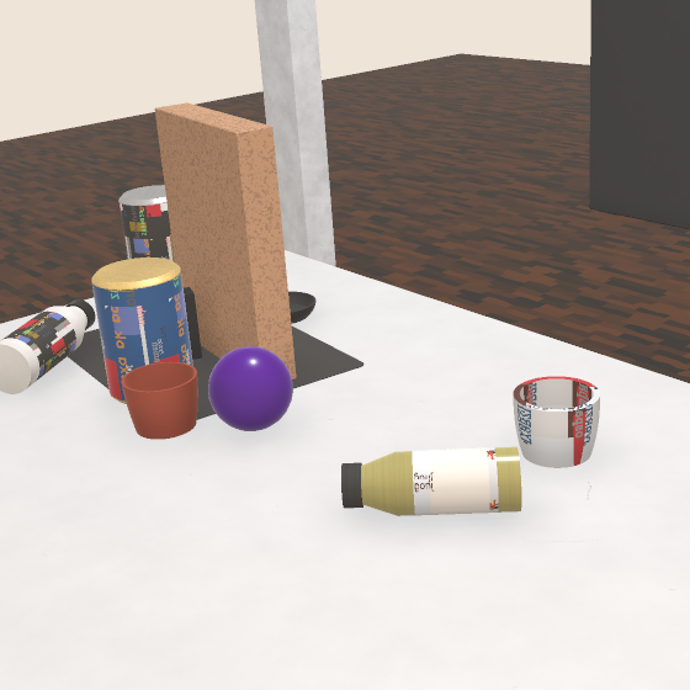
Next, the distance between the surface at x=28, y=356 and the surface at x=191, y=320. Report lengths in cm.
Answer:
Around 14.6 cm
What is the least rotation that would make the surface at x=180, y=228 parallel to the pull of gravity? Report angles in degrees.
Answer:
Around 0°
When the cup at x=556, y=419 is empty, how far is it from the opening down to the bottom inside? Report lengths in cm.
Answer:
Around 4.4 cm
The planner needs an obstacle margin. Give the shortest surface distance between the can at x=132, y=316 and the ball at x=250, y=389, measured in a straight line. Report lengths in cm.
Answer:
Around 5.9 cm
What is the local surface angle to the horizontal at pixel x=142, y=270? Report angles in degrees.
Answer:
Around 0°
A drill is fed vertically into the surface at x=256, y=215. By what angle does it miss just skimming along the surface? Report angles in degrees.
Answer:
Around 0°
